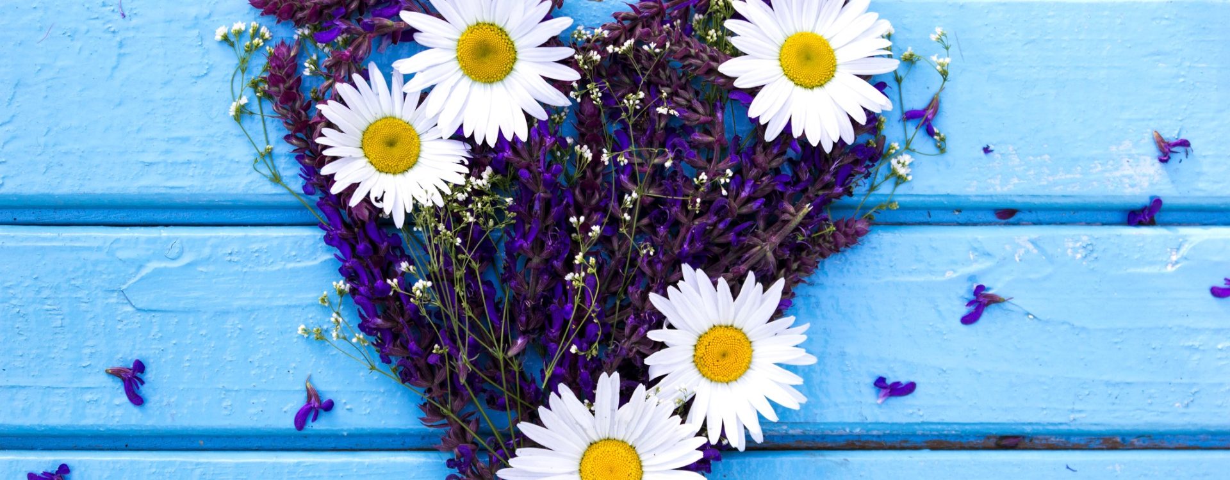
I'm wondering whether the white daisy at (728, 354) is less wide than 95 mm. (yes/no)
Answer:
Yes
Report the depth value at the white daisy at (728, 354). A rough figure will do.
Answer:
266 mm from the camera.
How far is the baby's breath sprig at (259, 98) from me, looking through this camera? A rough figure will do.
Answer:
Roughly 284 mm.
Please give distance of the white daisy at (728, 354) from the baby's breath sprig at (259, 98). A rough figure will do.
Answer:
Estimated: 159 mm.
